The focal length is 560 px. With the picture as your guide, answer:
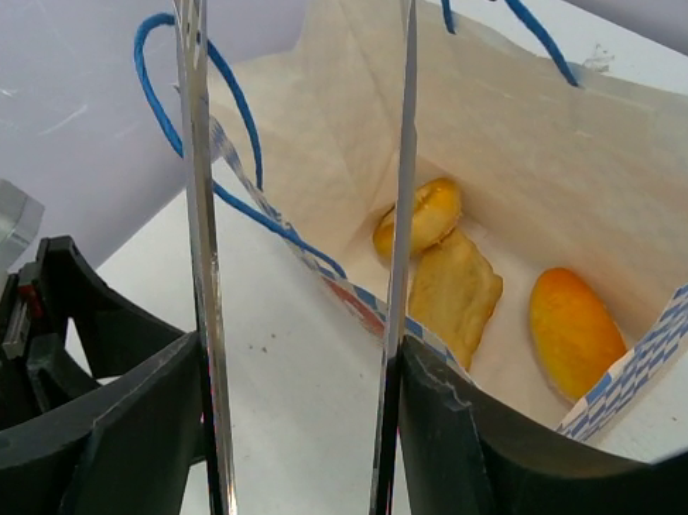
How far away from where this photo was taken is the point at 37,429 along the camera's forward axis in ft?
0.264

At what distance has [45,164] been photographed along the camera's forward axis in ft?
1.988

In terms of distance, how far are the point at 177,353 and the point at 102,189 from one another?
0.613 meters

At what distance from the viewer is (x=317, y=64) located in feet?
1.138

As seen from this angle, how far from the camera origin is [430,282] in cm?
47.4

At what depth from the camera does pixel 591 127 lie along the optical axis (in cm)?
28.3

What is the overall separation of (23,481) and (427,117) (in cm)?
40.9

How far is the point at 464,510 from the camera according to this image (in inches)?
3.01

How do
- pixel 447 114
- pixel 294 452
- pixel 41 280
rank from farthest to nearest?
pixel 294 452 > pixel 447 114 > pixel 41 280

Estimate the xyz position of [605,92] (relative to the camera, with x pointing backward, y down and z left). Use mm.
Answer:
(-251, -73, -115)

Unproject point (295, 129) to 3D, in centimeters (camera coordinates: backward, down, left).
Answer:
(-36.9, -8.5, 3.2)

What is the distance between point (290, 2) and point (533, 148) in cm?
44.9

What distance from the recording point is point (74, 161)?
0.625 meters

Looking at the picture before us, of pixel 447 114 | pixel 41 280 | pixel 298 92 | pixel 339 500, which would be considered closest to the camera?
pixel 41 280

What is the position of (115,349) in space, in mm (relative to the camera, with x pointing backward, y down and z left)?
(-356, 60, 151)

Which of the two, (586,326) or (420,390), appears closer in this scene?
(420,390)

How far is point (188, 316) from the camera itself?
1.978ft

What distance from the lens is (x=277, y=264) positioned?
23.31 inches

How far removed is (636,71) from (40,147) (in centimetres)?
61.9

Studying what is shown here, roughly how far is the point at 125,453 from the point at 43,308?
23.7cm

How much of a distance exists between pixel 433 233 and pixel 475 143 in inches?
3.85

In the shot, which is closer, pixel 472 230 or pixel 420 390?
pixel 420 390

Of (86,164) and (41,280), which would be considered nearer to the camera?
(41,280)
